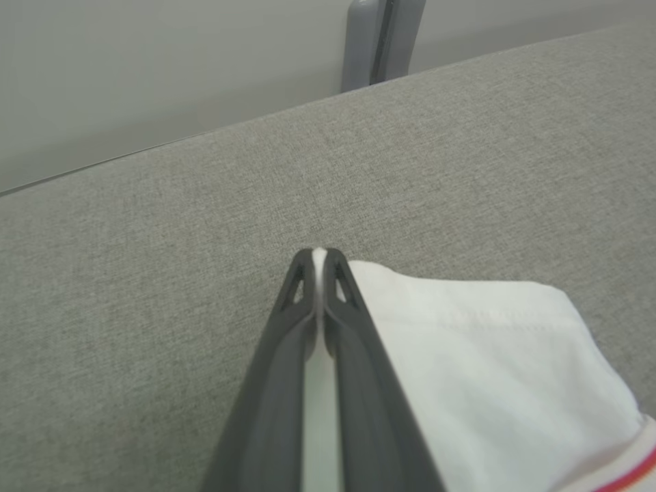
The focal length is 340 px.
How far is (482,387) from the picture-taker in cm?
11.7

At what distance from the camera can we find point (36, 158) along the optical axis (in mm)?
446

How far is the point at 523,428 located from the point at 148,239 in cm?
16.5

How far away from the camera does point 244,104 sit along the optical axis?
478mm

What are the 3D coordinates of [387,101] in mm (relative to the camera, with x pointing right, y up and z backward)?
(34, 82, -188)

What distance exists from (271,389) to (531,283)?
0.384 feet

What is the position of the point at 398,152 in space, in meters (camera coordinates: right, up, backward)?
(0.036, 0.048, -0.168)

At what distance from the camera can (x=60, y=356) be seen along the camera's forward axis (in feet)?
0.43

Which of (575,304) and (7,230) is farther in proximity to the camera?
(7,230)

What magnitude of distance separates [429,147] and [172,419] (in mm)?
163

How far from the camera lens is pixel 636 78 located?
0.19 metres

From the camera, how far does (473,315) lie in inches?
5.00

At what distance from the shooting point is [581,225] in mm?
147

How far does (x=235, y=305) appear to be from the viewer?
136 millimetres

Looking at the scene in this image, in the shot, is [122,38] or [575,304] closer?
[575,304]

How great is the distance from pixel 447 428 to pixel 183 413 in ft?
0.30

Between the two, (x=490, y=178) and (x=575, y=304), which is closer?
(x=575, y=304)
